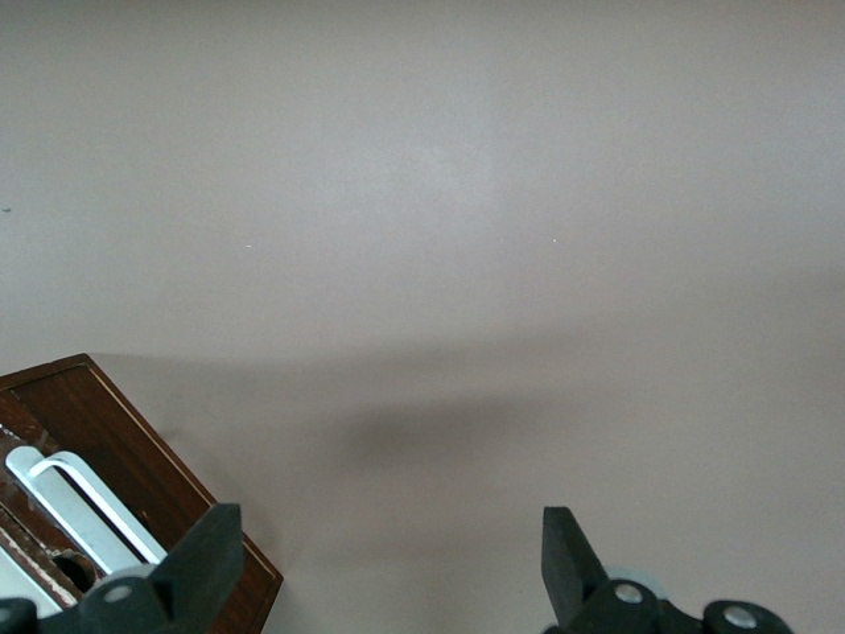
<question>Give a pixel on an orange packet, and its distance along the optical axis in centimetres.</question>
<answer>No orange packet in this image.</answer>
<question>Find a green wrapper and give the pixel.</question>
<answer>Not visible.</answer>
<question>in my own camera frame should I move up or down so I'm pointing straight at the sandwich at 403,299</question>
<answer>Not in view.</answer>
